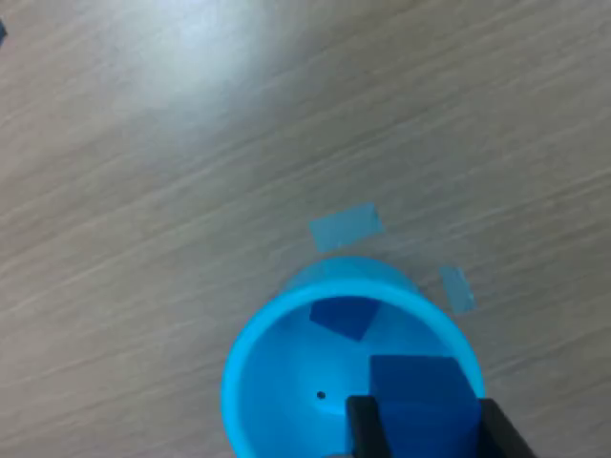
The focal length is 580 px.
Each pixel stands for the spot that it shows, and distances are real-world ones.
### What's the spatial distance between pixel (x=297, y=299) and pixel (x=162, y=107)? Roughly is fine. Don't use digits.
Five inches.

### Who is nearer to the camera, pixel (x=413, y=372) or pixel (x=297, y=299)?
Pixel (x=413, y=372).

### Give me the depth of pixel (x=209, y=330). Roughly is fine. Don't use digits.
Twelve inches.

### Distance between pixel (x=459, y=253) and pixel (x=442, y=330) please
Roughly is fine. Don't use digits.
Three inches.

